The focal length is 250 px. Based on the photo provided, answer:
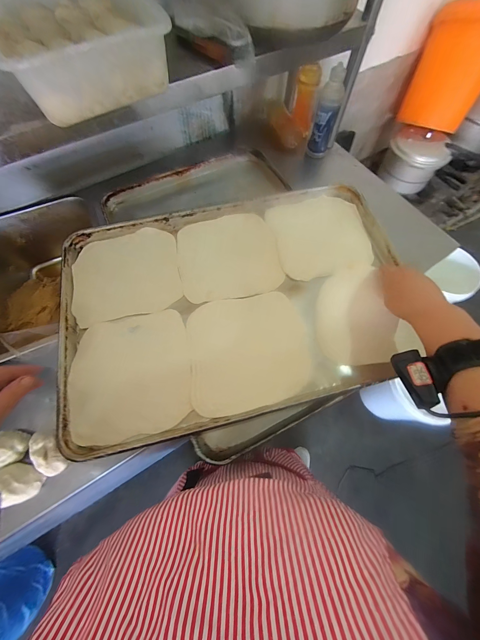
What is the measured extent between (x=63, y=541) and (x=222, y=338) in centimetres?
48.3

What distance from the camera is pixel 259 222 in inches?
19.82

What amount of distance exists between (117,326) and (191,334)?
126 mm

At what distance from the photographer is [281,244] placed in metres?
0.49

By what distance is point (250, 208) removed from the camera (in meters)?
0.51

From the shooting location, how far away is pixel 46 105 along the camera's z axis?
40.7 centimetres

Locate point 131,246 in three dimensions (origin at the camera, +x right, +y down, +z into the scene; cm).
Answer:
(-21.3, -14.4, 48.9)

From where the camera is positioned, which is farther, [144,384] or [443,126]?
[443,126]

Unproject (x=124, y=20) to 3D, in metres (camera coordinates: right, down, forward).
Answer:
(-0.232, -0.601, 0.501)

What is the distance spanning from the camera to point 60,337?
394 millimetres

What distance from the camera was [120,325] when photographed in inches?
16.66

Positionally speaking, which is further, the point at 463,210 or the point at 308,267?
the point at 463,210

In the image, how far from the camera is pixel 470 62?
0.97 m

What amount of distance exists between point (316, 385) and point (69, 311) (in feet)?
1.41

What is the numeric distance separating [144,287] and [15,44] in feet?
1.59

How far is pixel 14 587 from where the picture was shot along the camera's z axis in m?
0.41

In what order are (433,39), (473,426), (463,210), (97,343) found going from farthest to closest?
1. (463,210)
2. (433,39)
3. (97,343)
4. (473,426)

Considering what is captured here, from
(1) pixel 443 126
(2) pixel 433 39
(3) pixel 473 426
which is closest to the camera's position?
(3) pixel 473 426

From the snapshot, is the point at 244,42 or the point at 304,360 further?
the point at 244,42

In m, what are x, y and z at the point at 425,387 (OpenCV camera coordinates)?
(0.226, 0.082, 0.304)

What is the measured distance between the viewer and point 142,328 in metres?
0.43

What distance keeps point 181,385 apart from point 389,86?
5.461ft

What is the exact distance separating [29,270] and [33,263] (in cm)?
3.4
